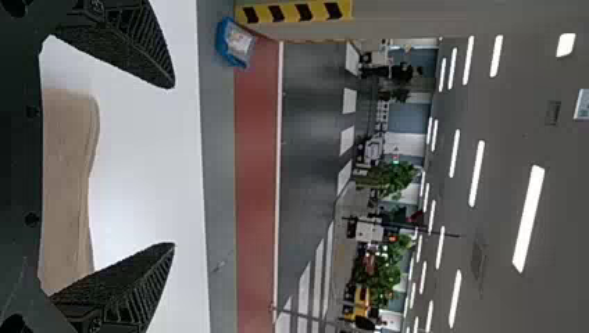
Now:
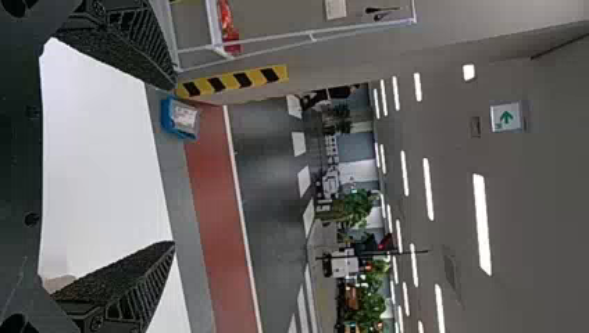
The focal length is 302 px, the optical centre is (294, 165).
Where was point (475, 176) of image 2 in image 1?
[535, 169]
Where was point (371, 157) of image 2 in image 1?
[422, 132]
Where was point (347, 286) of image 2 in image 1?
[367, 252]
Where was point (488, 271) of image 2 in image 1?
[519, 268]
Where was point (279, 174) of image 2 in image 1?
[323, 127]
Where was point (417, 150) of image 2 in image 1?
[475, 131]
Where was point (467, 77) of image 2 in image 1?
[560, 52]
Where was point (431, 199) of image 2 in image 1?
[476, 184]
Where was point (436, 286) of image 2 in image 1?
[458, 272]
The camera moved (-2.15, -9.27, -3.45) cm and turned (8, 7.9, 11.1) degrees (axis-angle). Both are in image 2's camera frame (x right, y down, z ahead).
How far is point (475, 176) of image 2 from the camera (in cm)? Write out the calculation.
Match in image 1: (535, 169)
Lens distortion: small
Corrected for the turn = (535, 169) rotated by (-8, -7.9, -11.1) degrees = (474, 170)
Parallax in y = 170 - 176 = -6 px, too small to triangulate
Estimated depth ~ 376.0 cm
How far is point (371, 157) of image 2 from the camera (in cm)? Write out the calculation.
Match in image 1: (422, 132)
Lens distortion: small
Corrected for the turn = (422, 132) rotated by (-8, -7.9, -11.1) degrees = (370, 156)
Parallax in x = 370 - 371 = -1 px, too small to triangulate
Estimated depth ~ 1120.9 cm
